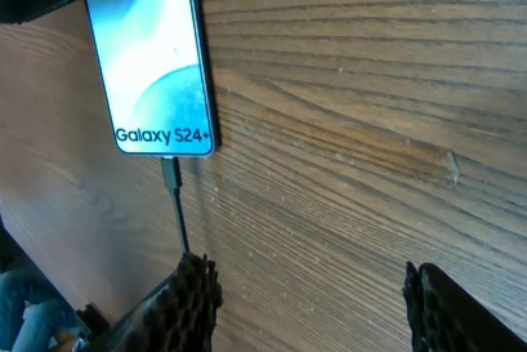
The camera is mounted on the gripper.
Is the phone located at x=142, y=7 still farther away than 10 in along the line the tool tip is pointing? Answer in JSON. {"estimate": false}
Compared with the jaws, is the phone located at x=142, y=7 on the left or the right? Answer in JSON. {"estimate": "left"}
